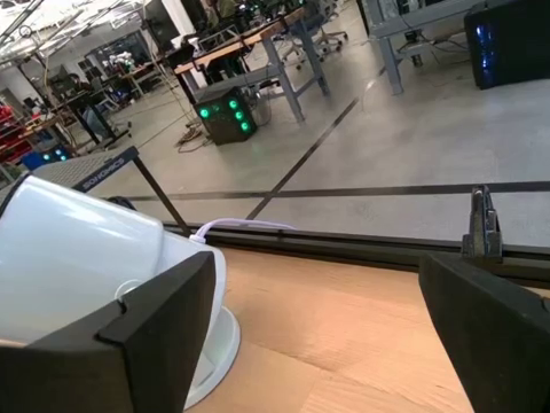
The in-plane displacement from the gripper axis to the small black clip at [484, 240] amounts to 5.0in to the right and 2.4in down.
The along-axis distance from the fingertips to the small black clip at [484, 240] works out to 5.5in.
